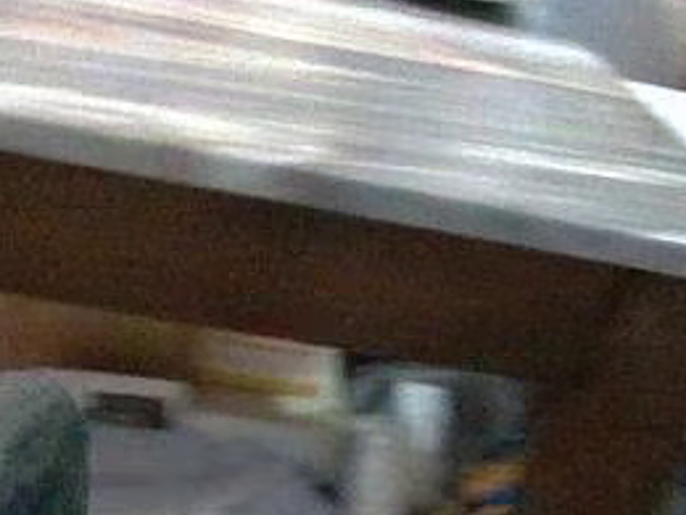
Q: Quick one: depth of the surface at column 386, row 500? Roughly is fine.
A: Its depth is about 102 centimeters.
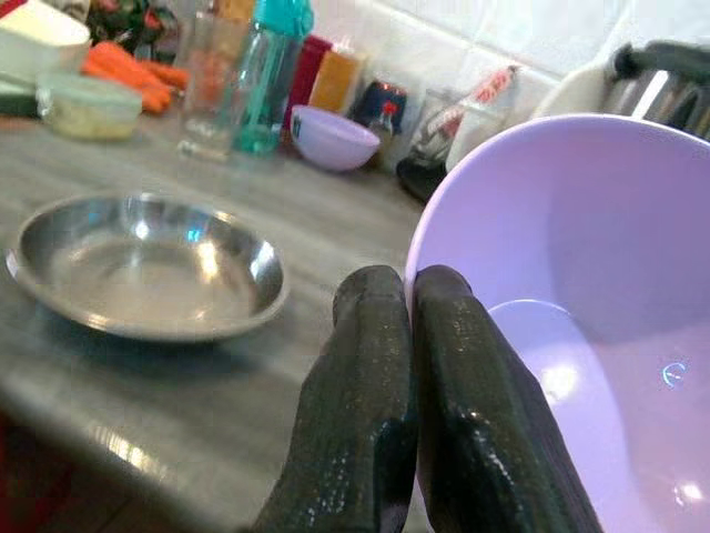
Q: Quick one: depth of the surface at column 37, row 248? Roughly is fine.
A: Its depth is about 26 centimeters.
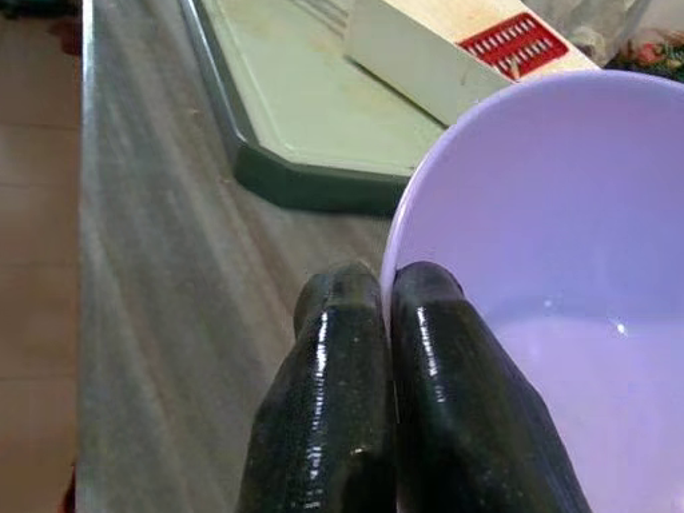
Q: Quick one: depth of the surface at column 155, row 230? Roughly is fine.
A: Its depth is about 22 centimeters.
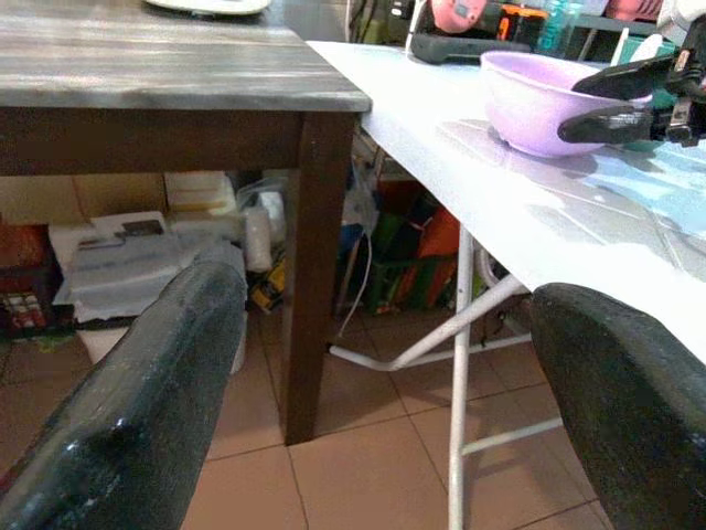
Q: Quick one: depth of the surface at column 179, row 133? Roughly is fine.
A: Its depth is about 47 centimeters.
